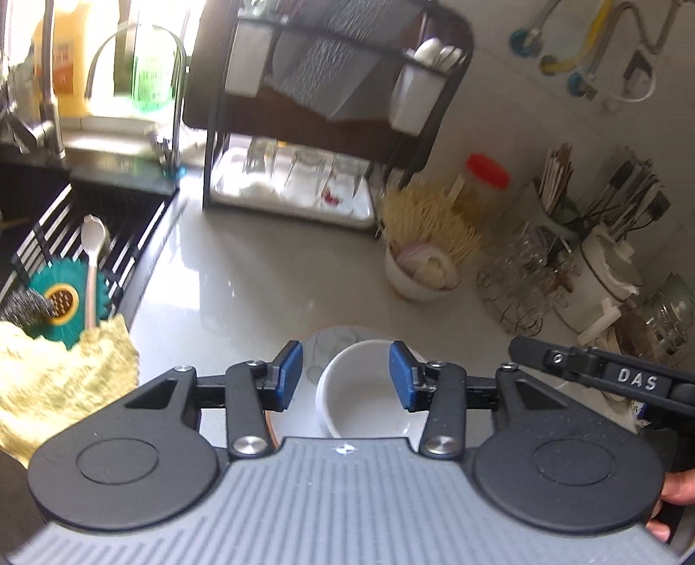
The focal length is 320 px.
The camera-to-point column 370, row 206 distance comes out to 567mm.
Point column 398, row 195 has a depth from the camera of 453mm.
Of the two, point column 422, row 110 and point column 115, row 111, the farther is point column 115, row 111.
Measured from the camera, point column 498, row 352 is 481mm away.
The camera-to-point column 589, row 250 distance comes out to 544mm.
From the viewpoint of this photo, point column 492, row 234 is 653mm away.
